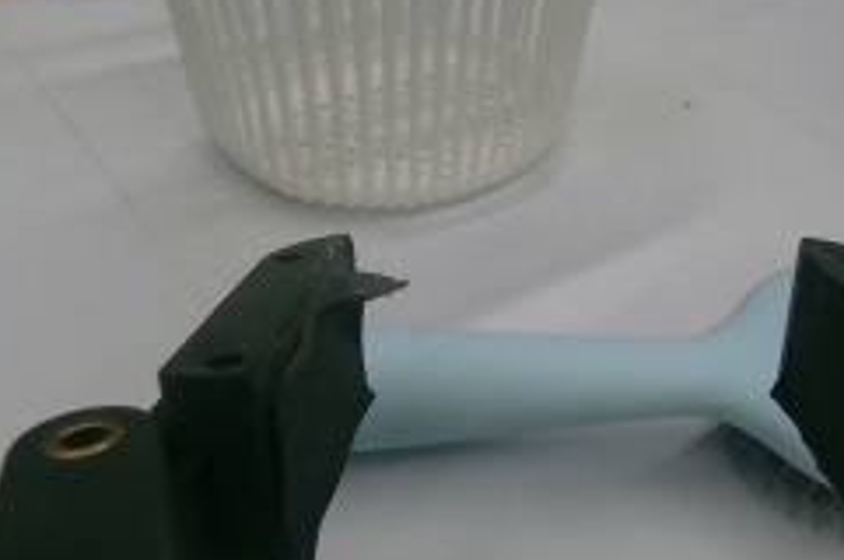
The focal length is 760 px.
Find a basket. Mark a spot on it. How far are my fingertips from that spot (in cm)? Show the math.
Where the fingertips would meet: pixel (569, 310), depth ≈ 10.8 cm
Basket: pixel (383, 36), depth ≈ 19.5 cm
Ahead = object depth − fingertip depth = 19.5 − 10.8 = 8.7 cm
Right of the fingertips ≈ -4.4 cm
Down from the fingertips ≈ -7.4 cm
Distance = √(ahead² + right² + down²) = √(8.7² + (-4.4)² + (-7.4)²) = 12.2 cm
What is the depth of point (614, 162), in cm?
28.2
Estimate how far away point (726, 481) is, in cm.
19.0
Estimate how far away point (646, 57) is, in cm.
34.2
